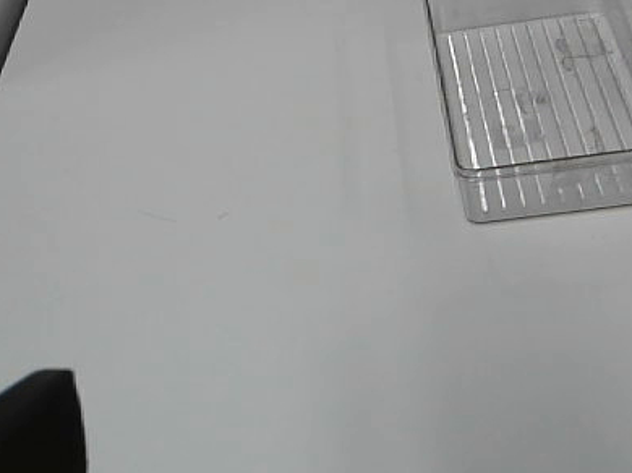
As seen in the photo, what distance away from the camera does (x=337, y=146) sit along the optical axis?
500mm

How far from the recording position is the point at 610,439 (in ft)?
1.17

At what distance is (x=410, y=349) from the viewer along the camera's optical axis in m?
0.40

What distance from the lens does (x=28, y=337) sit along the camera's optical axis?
0.45 meters

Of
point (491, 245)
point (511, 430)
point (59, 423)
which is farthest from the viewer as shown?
point (491, 245)

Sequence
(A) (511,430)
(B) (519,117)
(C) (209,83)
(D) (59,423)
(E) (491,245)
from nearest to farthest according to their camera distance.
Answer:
(D) (59,423), (A) (511,430), (E) (491,245), (B) (519,117), (C) (209,83)

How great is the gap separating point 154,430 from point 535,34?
0.35 metres

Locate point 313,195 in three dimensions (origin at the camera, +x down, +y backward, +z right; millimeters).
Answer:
(-25, -478, -1)

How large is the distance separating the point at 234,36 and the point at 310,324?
258mm

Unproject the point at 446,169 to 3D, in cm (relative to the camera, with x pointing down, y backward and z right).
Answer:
(-4.0, -47.5, 7.8)

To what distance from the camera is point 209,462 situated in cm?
38.3

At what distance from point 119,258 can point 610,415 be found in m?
0.28

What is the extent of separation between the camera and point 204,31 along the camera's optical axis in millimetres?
594

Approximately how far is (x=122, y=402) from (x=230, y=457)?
0.219ft

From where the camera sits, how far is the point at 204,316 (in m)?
0.44

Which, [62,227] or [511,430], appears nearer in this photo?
[511,430]

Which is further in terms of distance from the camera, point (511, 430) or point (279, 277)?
point (279, 277)

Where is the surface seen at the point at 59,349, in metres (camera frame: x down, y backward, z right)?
(0.059, -0.438, -0.135)

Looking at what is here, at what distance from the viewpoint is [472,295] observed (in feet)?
1.37

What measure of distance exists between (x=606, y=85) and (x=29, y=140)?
379mm

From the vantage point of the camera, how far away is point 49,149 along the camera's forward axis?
0.54m

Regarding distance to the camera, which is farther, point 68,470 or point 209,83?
point 209,83

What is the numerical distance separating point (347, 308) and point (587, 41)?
257 mm
